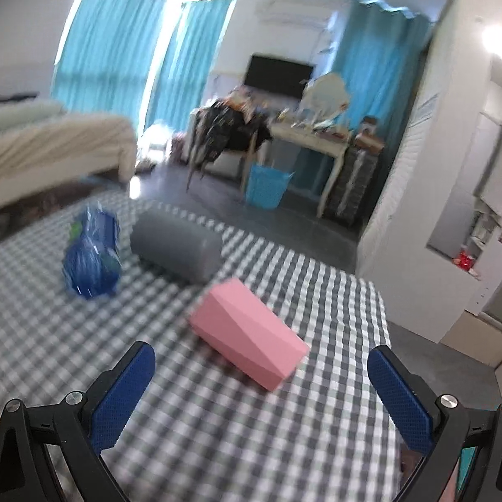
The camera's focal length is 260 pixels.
Q1. To pick up the blue basket near column 267, row 184, how wide is it across?
A1. roughly 0.296 metres

Q2. Please tell me the depth of the blue bottle near column 93, row 266 as seen from the camera.
A2. roughly 0.217 metres

Q3. At what distance from the camera does the blue basket near column 267, row 184 appear?
A3. roughly 1.920 metres

